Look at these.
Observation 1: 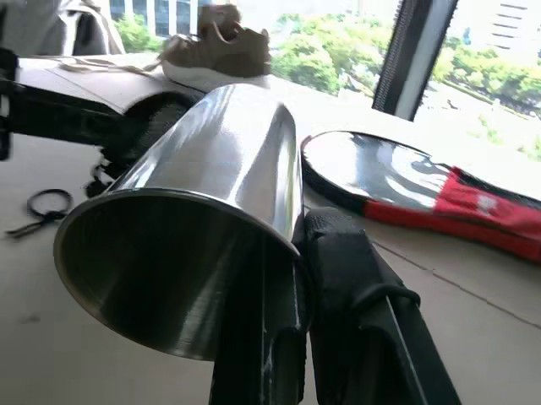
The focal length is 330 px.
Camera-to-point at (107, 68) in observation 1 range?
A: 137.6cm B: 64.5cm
B

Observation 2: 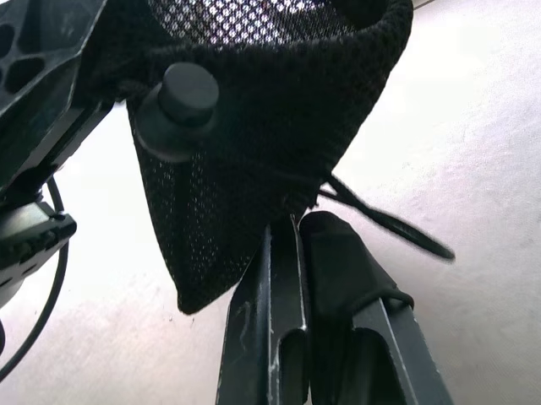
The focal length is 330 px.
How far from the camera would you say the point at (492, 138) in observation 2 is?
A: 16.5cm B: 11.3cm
A

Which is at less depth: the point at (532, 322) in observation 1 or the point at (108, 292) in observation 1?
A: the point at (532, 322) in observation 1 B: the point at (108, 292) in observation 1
B

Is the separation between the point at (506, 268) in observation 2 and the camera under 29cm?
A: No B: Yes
B

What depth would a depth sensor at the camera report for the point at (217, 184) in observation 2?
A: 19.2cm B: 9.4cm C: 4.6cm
B

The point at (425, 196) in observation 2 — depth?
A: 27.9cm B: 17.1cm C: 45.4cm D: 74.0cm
B

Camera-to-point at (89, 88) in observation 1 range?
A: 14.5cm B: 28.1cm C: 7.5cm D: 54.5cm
D

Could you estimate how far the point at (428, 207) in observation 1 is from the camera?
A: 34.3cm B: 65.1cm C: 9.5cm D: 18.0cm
A

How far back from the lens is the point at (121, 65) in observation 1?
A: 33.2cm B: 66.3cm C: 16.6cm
B

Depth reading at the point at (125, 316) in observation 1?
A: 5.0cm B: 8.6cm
B

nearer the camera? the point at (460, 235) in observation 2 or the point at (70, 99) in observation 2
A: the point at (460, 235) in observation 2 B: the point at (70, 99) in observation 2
B

